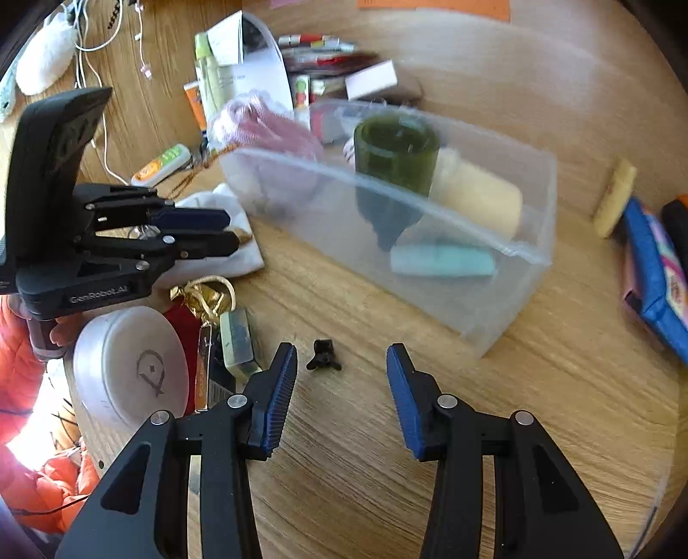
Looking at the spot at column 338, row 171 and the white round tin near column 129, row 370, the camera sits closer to the white round tin near column 129, row 370.
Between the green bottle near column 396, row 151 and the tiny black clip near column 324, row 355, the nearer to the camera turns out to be the green bottle.
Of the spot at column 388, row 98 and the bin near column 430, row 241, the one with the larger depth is the spot at column 388, row 98.
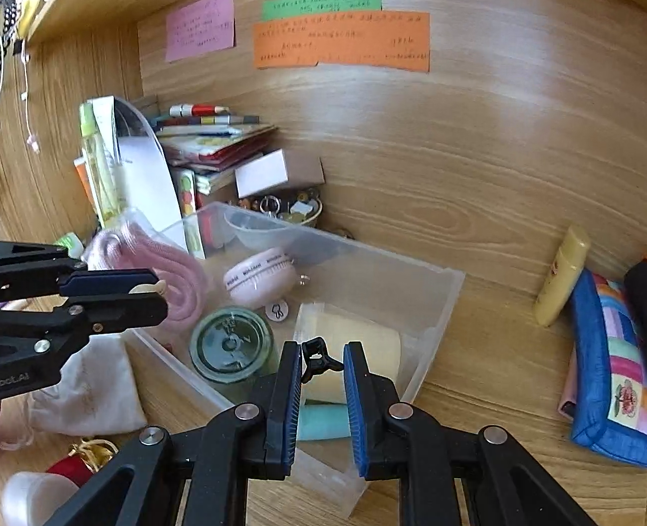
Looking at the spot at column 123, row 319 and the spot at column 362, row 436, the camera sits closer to the spot at column 362, row 436.
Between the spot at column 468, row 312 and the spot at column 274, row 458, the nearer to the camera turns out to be the spot at column 274, row 458.
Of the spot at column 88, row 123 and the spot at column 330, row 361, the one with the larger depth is the spot at column 88, row 123.
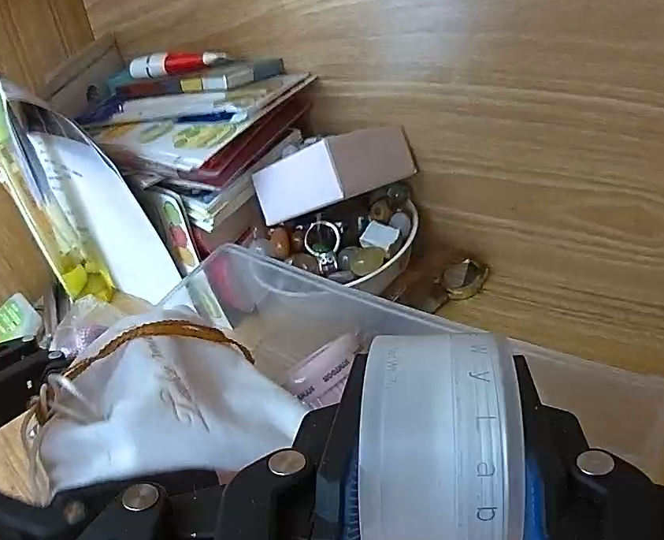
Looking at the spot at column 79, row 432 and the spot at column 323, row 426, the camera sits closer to the spot at column 323, row 426.
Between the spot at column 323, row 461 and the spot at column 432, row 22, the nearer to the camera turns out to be the spot at column 323, row 461.
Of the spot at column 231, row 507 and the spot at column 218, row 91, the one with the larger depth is the spot at column 218, row 91.
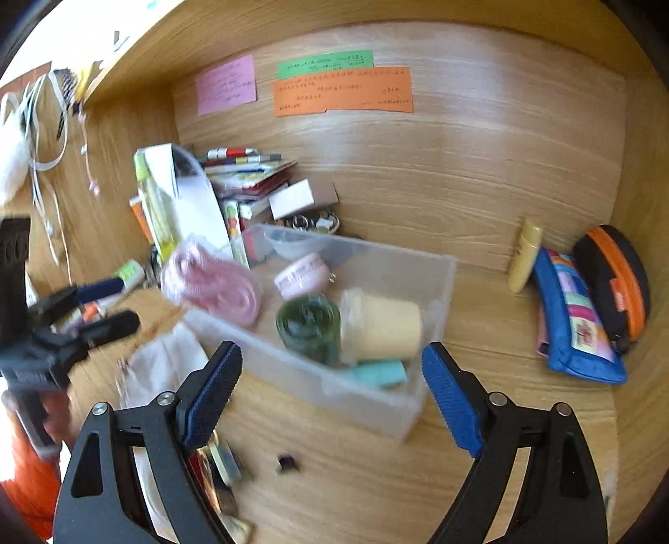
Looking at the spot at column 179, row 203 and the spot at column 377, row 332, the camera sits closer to the spot at column 377, row 332.
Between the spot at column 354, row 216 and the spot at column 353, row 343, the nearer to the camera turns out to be the spot at column 353, row 343.
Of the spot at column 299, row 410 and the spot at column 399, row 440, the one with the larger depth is the spot at column 299, row 410.
